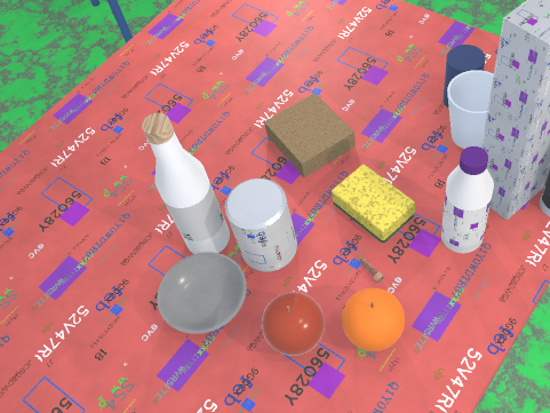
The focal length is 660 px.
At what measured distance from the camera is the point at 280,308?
0.743m

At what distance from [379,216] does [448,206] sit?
4.03 inches

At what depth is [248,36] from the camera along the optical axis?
3.653 feet

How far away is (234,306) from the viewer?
817 millimetres

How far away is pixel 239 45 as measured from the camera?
1104 millimetres

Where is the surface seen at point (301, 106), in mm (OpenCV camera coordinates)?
(39, -145, 959)

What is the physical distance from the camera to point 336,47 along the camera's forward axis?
106.7 centimetres

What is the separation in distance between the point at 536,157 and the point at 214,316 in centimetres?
43.7

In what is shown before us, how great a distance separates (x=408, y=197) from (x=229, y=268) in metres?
0.249

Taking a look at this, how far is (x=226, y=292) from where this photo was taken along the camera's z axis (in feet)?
2.749

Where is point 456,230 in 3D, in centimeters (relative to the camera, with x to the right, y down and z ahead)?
(22.1, 2.9, 78.3)

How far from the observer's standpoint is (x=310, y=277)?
83.5 cm

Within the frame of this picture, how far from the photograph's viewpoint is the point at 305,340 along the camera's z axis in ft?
2.409

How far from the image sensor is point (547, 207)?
82.2 centimetres

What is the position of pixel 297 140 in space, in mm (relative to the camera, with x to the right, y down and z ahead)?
(32, -93, 924)
